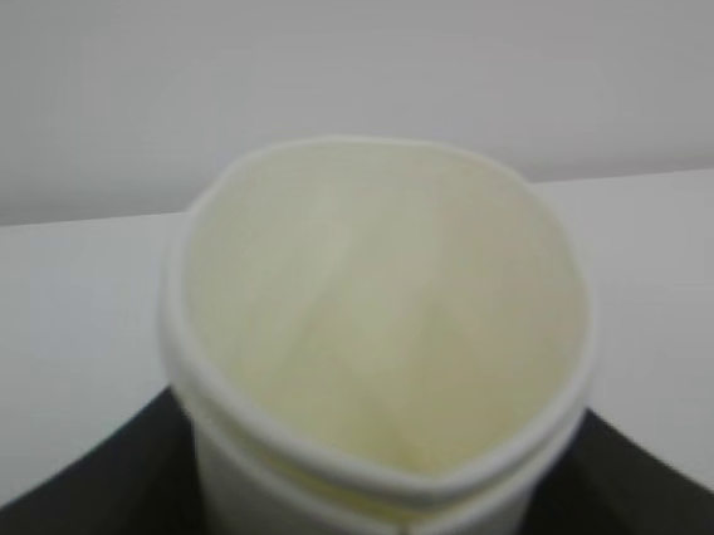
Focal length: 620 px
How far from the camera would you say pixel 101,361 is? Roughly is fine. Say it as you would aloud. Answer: twenty centimetres
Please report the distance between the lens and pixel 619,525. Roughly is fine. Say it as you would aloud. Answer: seven centimetres
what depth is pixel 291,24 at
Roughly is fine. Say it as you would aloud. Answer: twenty-seven centimetres
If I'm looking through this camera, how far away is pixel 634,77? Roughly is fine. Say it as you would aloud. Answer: thirty-three centimetres
